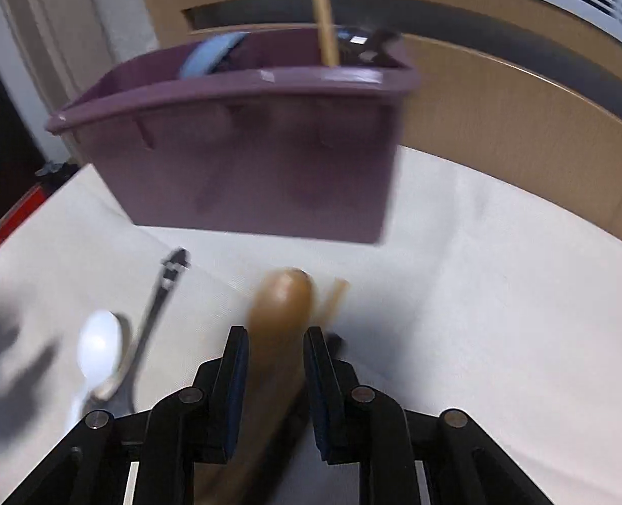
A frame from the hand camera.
What is the depth value of the wooden spoon at column 282, row 311? Tell me briefly. It's 14.8 cm away.
Please compare the purple bin at column 256, row 149 and point column 92, row 250 and say which is nearer to the camera. Tell me briefly. It's the purple bin at column 256, row 149.
From the camera's point of view, is point column 110, row 204 or point column 27, row 110 farther away? Tell me briefly. Point column 27, row 110 lies farther out.
At what distance from the camera does point column 178, row 178 appear? Tell me briefly. I'd say 15.9 cm.
Relative to point column 502, row 418, how far back does point column 333, row 283 sit? Tell me briefly. Approximately 5.3 cm.
